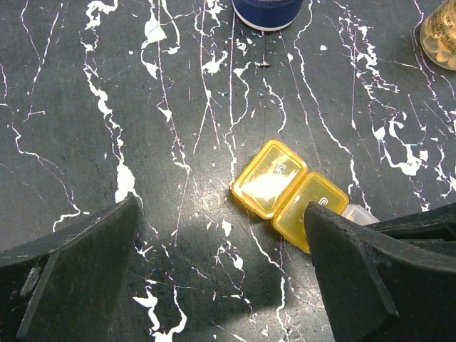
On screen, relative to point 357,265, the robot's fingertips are higher.
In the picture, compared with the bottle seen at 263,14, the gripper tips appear lower.
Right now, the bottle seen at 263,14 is 13.2 centimetres from the gripper tips.
